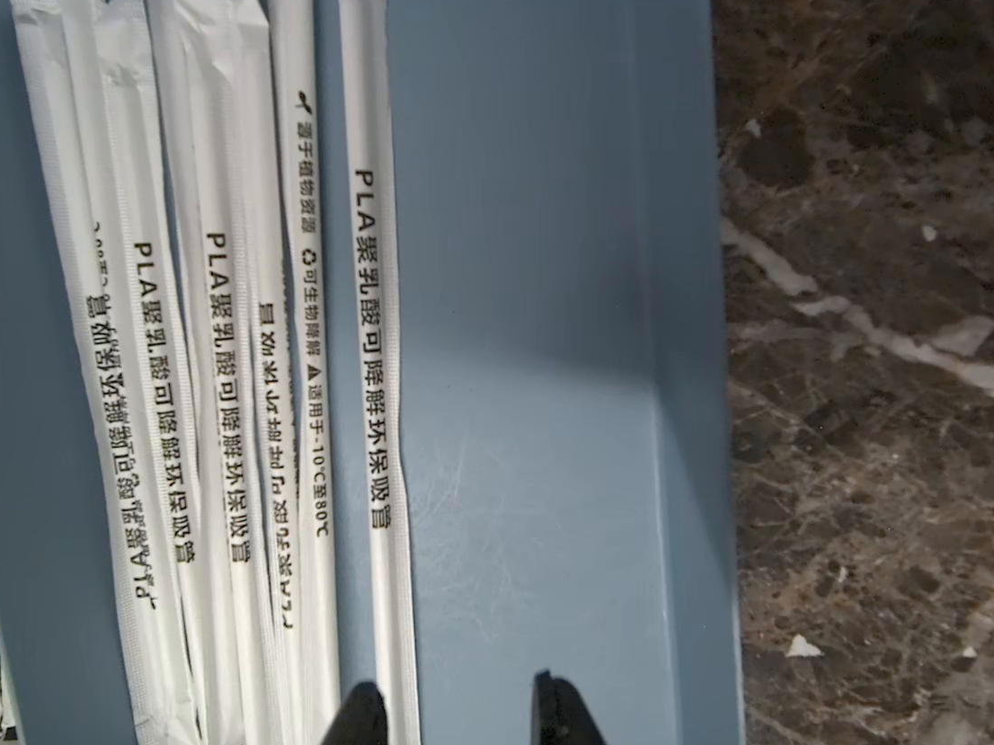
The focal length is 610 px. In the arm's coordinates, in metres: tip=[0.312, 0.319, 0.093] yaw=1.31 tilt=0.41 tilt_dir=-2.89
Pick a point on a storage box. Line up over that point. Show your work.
Storage box: at (542, 270)
Where the gripper would land: (512, 524)
Error right in the picture ≈ 0.007 m
Error up in the picture ≈ 0.064 m
Picture right, in the arm's axes = (cos(yaw), sin(yaw)) = (cos(1.31), sin(1.31)) = (0.258, 0.966)
Picture up, in the arm's axes = (-sin(yaw), cos(yaw)) = (-0.966, 0.258)
Move = error right * picture right + error up * picture up = 0.007 * (0.258, 0.966) + 0.064 * (-0.966, 0.258) = (-0.060, 0.023) m
New position = tip + move = (0.312, 0.319) + (-0.060, 0.023) = (0.252, 0.342) m
Length of the move = sqrt((-0.060)^2 + 0.023^2) = 0.064 m
Already lined up (within 0.02 m)? 0.064 >= 0.02, so no
